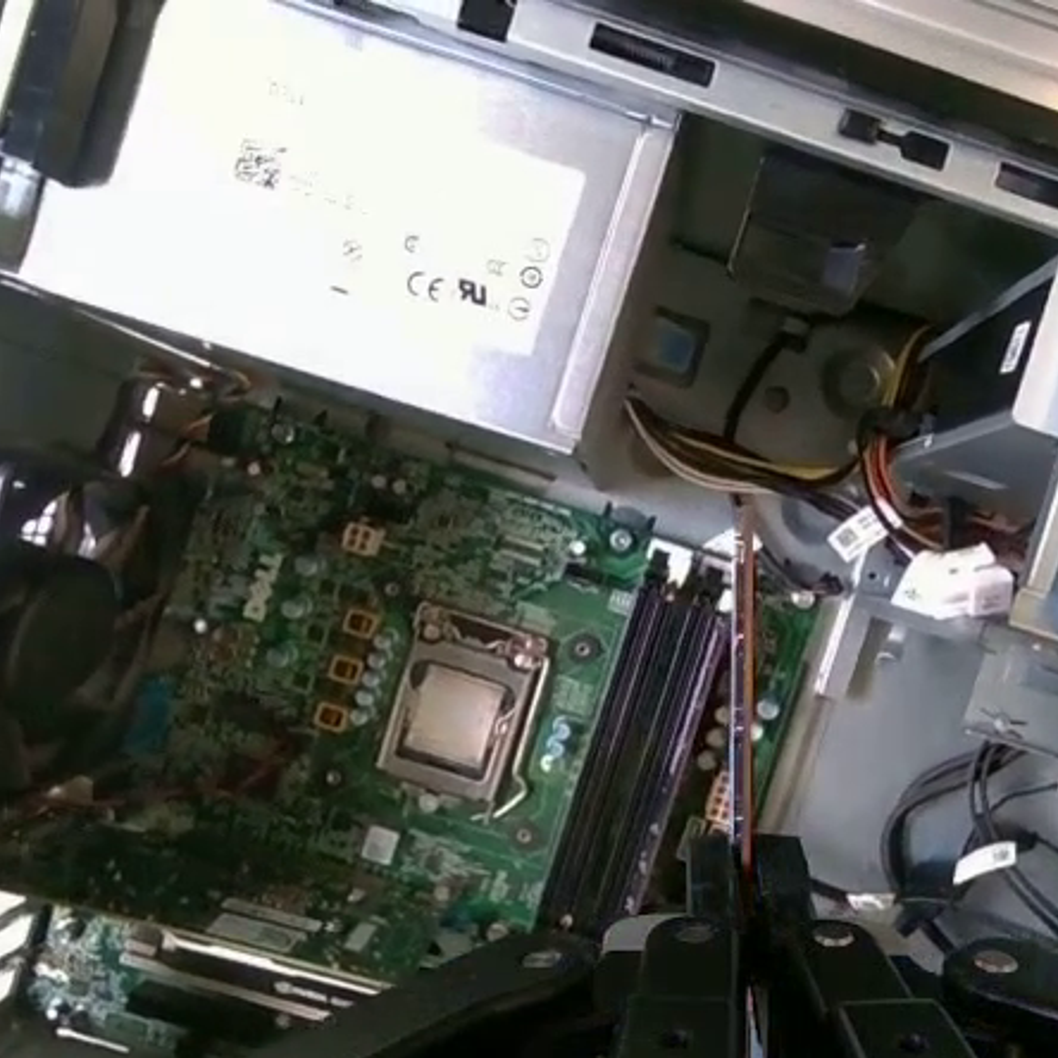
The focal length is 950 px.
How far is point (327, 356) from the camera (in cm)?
21.0
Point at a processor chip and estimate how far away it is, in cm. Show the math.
Location: (463, 713)
Opposite edges: (442, 793), (487, 620)
Size in pixels = √((487 - 442)² + (793 - 620)²) = 179 px
True size ≈ 6.7 cm
Distance from the camera = focal length · true size / size in pixels = 950 · 6.7 / 179 = 35.6 cm
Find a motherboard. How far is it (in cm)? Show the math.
Location: (389, 649)
Opposite edges: (293, 961), (448, 463)
Size in pixels = √((448 - 293)² + (961 - 463)²) = 522 px
True size ≈ 17.7 cm
Distance from the camera = focal length · true size / size in pixels = 950 · 17.7 / 522 = 32.2 cm
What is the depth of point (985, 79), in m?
0.194
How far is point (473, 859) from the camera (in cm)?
36.0
